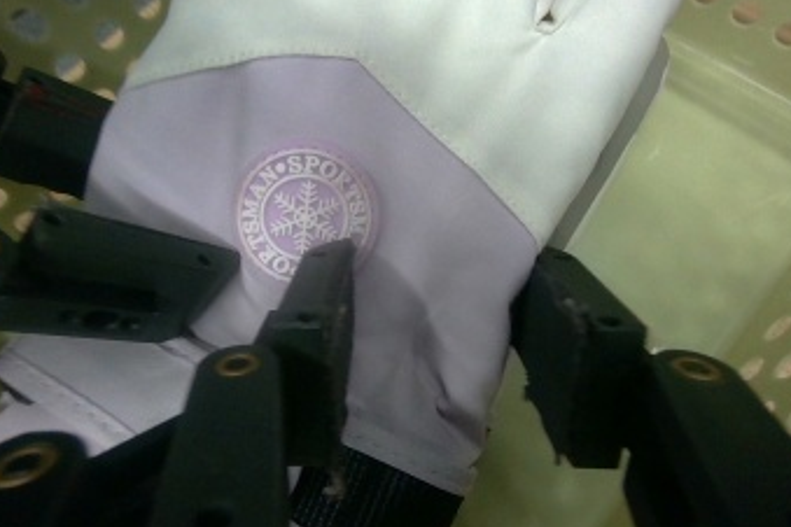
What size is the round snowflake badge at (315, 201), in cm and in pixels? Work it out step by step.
Physical span ≈ 2.4 cm
Endpoints: (238, 234), (360, 182)
Span in the image = sqrt((360 - 238)^2 + (234 - 182)^2) = 133 px
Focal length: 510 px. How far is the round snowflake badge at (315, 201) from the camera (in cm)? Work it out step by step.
Depth = focal length * physical span / span in the image = 510 * 2.4 / 133 = 9.2 cm
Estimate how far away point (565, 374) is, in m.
0.07
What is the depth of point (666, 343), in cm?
15.3
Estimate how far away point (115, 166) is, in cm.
9.6
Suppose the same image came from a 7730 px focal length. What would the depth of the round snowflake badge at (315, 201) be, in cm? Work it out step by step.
Depth = focal length * physical span / span in the image = 7730 * 2.4 / 133 = 139.5 cm
